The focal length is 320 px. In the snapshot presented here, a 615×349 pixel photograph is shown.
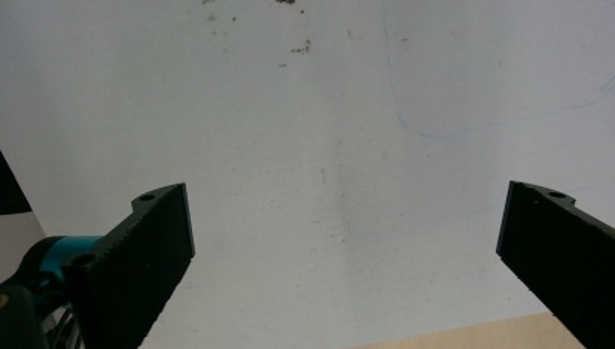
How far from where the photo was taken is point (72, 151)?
24.7cm

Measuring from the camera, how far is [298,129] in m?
0.246

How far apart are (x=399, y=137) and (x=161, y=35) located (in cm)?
18.7

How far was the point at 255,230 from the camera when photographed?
273 millimetres

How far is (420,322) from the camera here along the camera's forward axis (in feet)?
1.016

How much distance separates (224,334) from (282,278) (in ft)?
0.279

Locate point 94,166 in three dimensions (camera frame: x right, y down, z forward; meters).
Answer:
(-0.166, -0.006, 0.251)

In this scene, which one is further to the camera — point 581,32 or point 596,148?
point 596,148

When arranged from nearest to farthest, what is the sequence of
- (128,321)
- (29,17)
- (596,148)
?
1. (128,321)
2. (29,17)
3. (596,148)

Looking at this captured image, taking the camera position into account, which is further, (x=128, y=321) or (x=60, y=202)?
(x=60, y=202)

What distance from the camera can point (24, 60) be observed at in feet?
0.741

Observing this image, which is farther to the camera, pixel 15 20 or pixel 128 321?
pixel 15 20

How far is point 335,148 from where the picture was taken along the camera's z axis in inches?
9.89

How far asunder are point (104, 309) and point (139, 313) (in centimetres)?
1.2

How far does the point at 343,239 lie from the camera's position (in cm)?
27.8

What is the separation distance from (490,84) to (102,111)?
0.947 feet

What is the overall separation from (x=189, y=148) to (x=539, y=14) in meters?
0.270

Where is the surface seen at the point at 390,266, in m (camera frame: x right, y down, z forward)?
(0.074, 0.082, 0.288)

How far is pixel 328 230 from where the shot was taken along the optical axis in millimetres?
274

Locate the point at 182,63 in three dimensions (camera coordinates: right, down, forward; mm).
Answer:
(-89, -79, 229)

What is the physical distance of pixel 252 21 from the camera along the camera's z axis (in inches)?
8.70

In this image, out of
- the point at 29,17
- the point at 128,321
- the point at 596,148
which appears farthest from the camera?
the point at 596,148

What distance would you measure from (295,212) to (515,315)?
24.0cm
